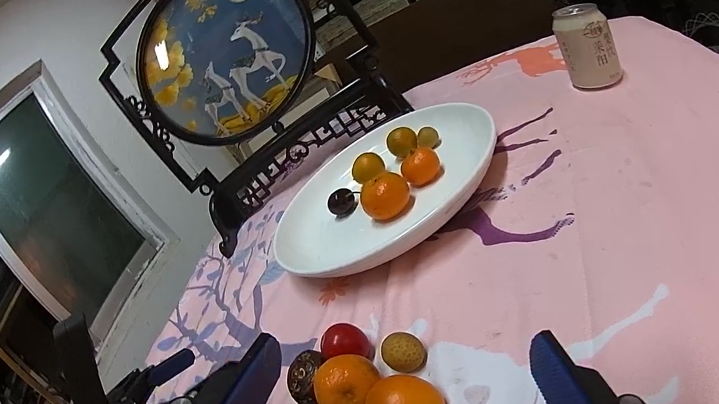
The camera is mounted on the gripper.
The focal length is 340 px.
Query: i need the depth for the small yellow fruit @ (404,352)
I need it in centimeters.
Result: 18.4 centimeters.
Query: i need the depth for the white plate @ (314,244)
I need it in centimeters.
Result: 34.6 centimeters.
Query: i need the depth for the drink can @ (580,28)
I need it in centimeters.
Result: 25.0 centimeters.
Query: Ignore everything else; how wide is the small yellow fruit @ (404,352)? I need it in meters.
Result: About 0.026 meters.
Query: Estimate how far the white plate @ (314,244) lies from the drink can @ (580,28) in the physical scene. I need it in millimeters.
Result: Just about 360 millimeters.
